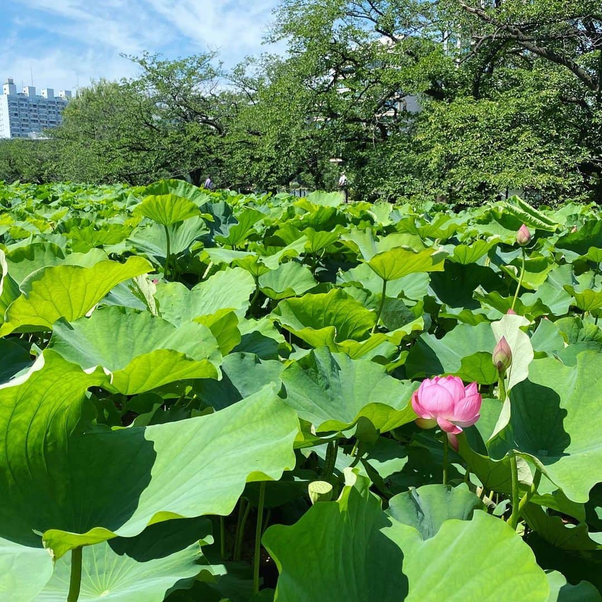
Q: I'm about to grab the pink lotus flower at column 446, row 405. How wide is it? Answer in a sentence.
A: The breadth of the pink lotus flower at column 446, row 405 is about 17 cm.
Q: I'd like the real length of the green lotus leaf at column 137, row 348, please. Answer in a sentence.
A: The physical length of the green lotus leaf at column 137, row 348 comes to roughly 51 cm.
